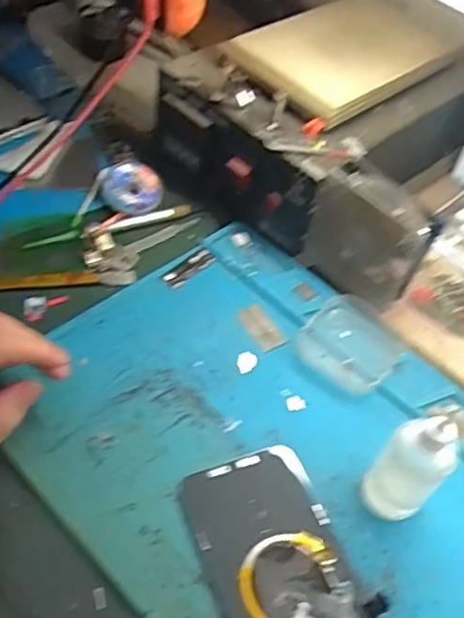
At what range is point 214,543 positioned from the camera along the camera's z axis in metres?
0.337

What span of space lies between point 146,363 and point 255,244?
141 millimetres

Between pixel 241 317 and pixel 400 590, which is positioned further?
pixel 241 317

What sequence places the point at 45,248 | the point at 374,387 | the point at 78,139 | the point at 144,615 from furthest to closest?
the point at 78,139, the point at 45,248, the point at 374,387, the point at 144,615

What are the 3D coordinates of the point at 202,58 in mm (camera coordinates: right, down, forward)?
(-23, -191, 488)

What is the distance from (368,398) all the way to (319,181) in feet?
0.486

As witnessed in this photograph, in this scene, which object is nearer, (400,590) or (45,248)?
(400,590)

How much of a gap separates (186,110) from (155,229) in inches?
3.61

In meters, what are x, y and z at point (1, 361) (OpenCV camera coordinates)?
(-0.118, 0.027, 0.320)

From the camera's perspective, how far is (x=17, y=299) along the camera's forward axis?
43.6 centimetres

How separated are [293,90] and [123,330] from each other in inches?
8.12

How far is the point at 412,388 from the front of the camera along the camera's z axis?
1.362 ft

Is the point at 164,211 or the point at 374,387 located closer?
the point at 374,387

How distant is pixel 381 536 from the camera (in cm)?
35.4

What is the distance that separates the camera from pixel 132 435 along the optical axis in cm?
37.7

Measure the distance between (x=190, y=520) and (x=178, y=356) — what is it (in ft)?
0.370

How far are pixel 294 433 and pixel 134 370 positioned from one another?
11.1 centimetres

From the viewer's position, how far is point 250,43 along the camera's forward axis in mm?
495

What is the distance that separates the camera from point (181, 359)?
0.416 metres

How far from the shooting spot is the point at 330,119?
0.445 meters

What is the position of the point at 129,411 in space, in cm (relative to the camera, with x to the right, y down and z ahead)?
(-6.4, 6.4, 38.8)

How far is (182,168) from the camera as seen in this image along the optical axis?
52.1 cm

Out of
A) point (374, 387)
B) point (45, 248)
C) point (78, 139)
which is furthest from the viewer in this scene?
point (78, 139)
